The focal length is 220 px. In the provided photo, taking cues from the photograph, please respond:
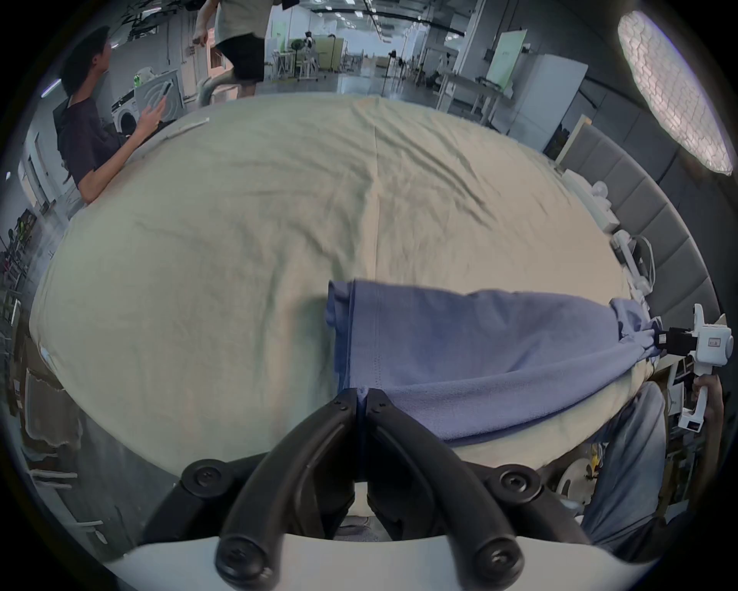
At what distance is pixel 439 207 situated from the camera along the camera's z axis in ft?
0.914

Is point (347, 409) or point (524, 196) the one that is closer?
point (347, 409)

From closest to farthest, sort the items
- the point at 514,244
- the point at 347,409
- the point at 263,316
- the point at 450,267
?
the point at 347,409, the point at 263,316, the point at 450,267, the point at 514,244

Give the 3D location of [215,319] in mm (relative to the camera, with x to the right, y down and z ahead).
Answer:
(-133, 20, 158)

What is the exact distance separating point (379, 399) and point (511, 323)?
0.173 m

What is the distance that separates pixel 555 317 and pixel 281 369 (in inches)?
11.69

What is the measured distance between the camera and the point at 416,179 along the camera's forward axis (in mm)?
308

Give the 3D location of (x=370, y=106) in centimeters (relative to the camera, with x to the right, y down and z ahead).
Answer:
(0.5, -61.4, 53.2)

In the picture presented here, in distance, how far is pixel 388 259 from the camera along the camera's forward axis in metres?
0.216

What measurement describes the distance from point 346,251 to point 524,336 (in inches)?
8.07

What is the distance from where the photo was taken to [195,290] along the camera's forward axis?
0.167m

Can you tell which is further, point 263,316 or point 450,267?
point 450,267

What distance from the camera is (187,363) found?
135 millimetres

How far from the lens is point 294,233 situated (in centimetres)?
21.5

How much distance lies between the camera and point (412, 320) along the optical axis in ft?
0.559

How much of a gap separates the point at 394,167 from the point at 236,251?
0.271 meters

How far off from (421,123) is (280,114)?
15.79 inches

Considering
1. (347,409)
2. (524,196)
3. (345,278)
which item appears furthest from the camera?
(524,196)

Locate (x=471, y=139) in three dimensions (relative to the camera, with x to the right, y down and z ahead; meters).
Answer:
(0.319, -0.494, 0.520)

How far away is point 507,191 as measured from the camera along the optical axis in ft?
1.200

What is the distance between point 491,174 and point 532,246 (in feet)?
0.715

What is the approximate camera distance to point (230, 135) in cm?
34.4

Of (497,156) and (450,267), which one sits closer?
(450,267)
